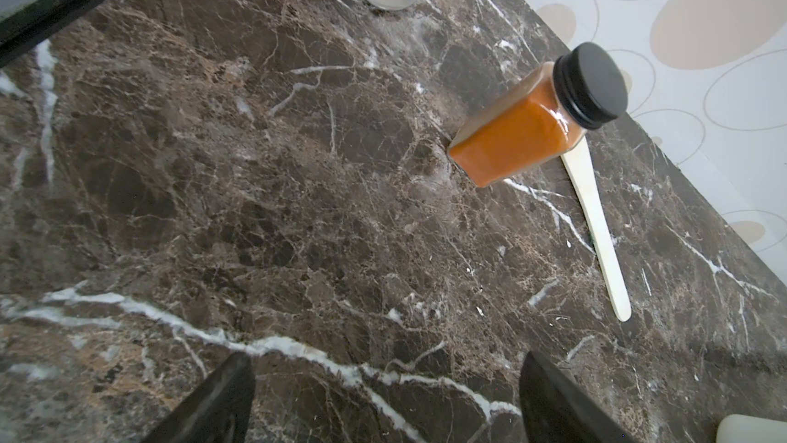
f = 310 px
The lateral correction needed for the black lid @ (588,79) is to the right.
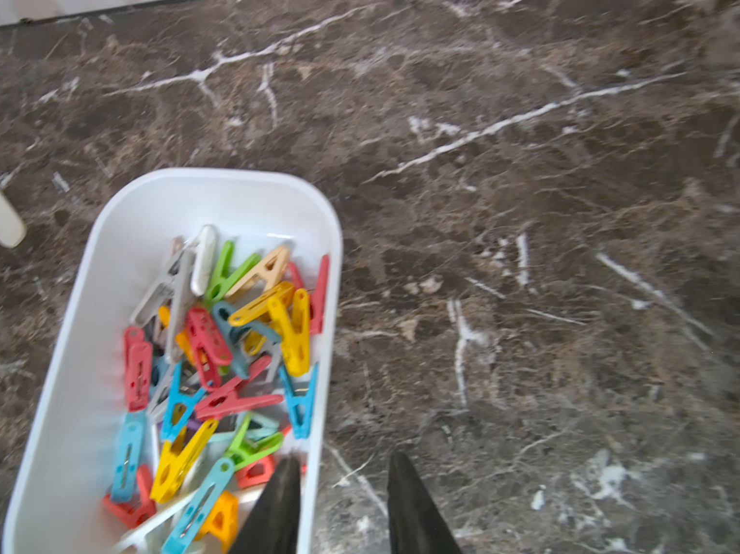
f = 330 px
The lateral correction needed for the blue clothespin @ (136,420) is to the left.
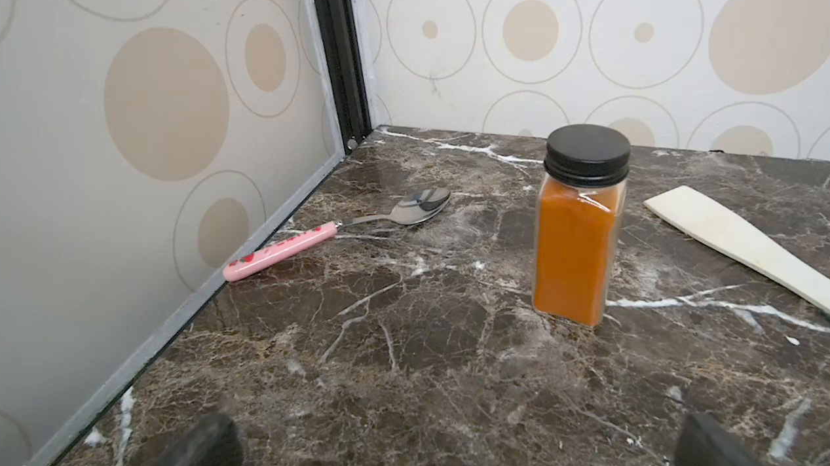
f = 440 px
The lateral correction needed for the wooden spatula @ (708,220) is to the right.
